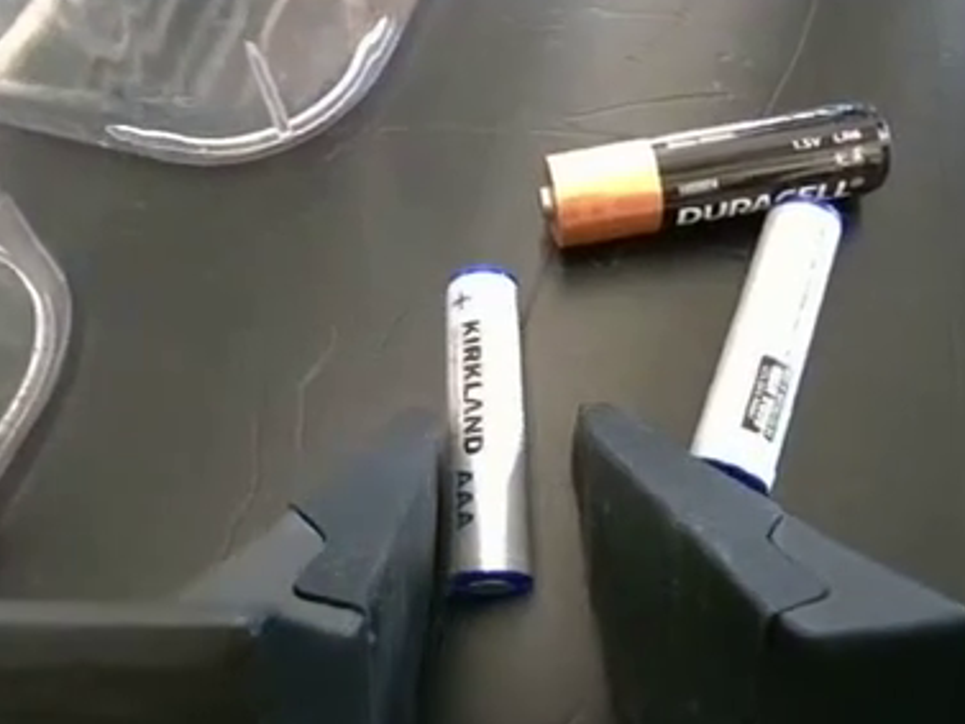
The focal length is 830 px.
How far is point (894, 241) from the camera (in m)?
0.100
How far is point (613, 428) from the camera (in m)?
0.095
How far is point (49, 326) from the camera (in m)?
0.109
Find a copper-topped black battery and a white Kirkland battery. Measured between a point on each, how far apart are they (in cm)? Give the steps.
Copper-topped black battery: at (712, 185), depth ≈ 10.3 cm
White Kirkland battery: at (477, 428), depth ≈ 9.5 cm
Gap across the image ≈ 4.1 cm
Depth gap = 10.3 − 9.5 = 0.8 cm
Total distance = √(gap across the image² + depth gap²) = √(4.1² + 0.8²) = 4.2 cm
